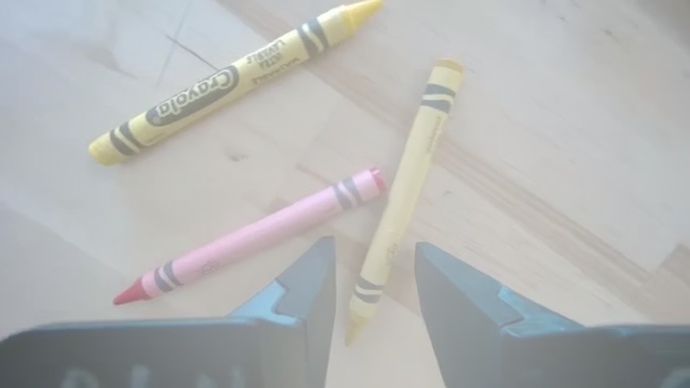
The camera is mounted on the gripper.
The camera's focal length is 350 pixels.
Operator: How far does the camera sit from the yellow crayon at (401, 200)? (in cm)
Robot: The range from the camera to the yellow crayon at (401, 200) is 10.4 cm.
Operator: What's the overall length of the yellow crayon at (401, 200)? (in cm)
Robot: The longest side of the yellow crayon at (401, 200) is approximately 9.2 cm.
